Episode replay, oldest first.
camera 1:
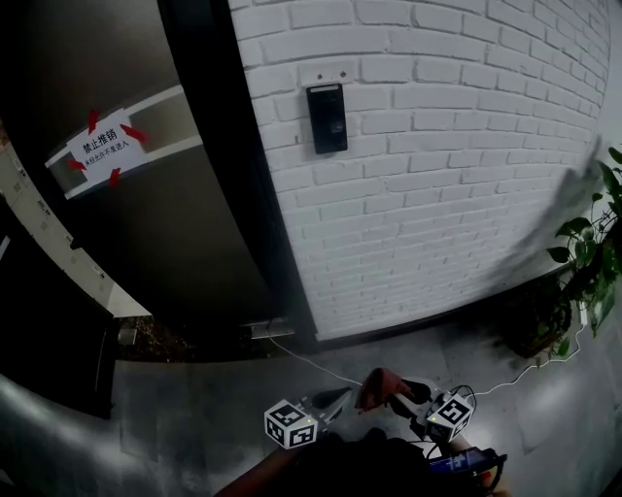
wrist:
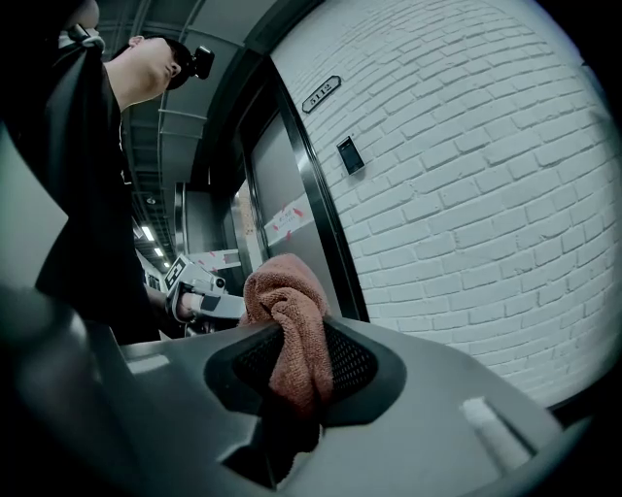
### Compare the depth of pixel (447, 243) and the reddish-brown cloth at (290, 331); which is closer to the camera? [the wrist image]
reddish-brown cloth at (290, 331)

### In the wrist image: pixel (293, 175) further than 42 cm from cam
yes

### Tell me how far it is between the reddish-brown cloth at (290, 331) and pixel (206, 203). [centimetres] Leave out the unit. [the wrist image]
244.6

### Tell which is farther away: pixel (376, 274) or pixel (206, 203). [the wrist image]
pixel (206, 203)

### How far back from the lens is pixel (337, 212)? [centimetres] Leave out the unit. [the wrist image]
59.6

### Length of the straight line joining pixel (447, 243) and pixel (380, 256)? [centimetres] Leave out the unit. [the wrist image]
22.3

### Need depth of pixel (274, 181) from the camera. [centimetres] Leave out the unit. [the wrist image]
119.9

